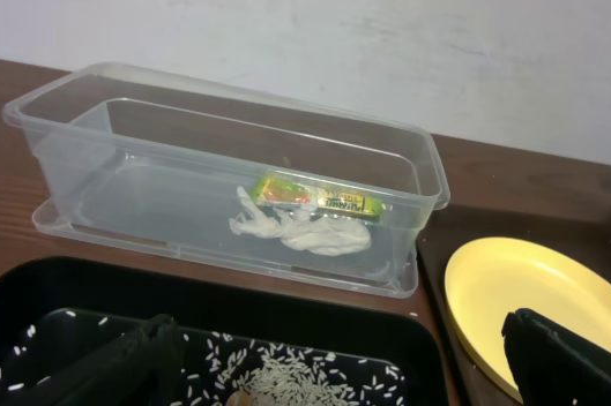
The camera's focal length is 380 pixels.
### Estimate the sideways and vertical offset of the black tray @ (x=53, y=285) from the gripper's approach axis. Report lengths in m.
Shift 0.182 m left and 0.081 m down.

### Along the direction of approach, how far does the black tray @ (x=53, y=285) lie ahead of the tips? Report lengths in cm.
That'd be 11.6 cm.

